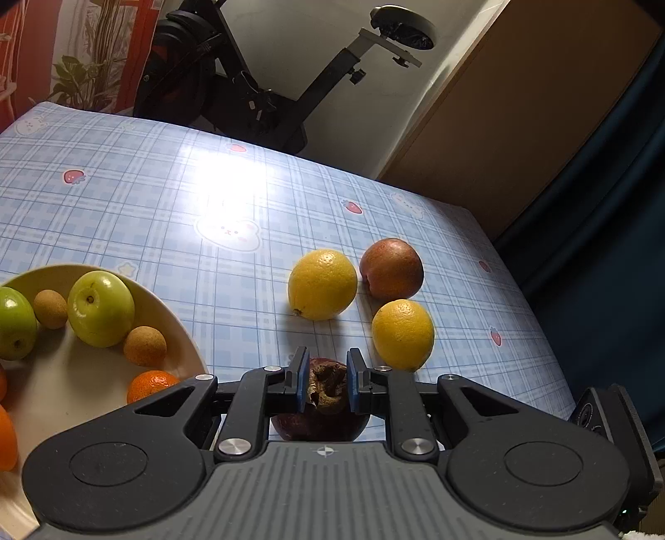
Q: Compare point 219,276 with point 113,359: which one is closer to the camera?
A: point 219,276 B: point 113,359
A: B
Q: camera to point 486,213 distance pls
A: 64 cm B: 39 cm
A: A
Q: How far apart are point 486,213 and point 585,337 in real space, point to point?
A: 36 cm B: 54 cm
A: A
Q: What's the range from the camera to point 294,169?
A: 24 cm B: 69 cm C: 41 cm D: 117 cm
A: C
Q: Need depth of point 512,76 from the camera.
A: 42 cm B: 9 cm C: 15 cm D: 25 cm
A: A
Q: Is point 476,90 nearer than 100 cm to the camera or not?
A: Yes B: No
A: A
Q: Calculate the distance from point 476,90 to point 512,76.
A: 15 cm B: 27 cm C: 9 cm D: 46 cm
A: C
